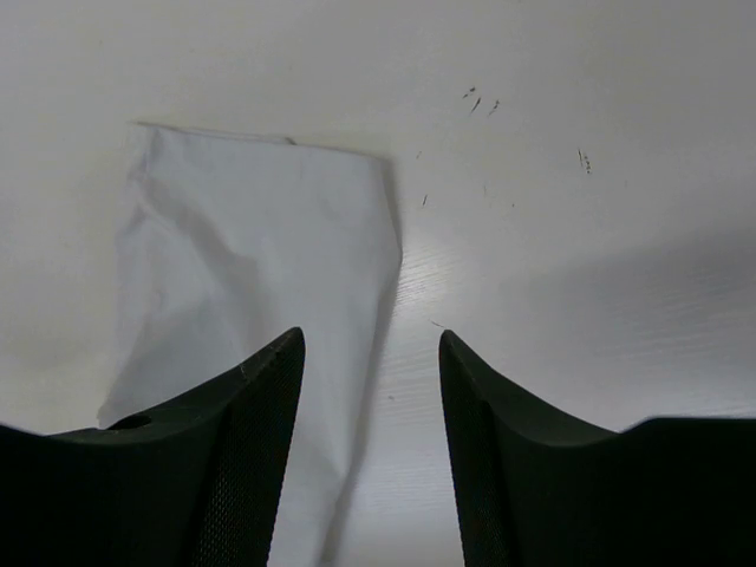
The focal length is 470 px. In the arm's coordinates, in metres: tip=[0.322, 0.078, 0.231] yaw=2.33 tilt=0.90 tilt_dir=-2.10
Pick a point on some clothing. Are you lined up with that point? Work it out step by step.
Clothing: pixel (254, 272)
Going straight down, the gripper lands at: (475, 300)
Offset right in the image ≈ -0.190 m
Offset up in the image ≈ 0.020 m
Image right, in the arm's axes = (cos(yaw), sin(yaw)) = (cos(2.33), sin(2.33)) = (-0.688, 0.725)
Image up, in the arm's axes = (-sin(yaw), cos(yaw)) = (-0.725, -0.688)
Move = offset right × image right + offset up × image up = -0.190 × (-0.688, 0.725) + 0.020 × (-0.725, -0.688) = (0.116, -0.152) m
Goal = tip + move = (0.322, 0.078) + (0.116, -0.152) = (0.438, -0.074) m
Distance to move = √(0.116² + (-0.152)²) = 0.191 m
Lined up (within 0.02 m)? 0.191 ≥ 0.02, so no
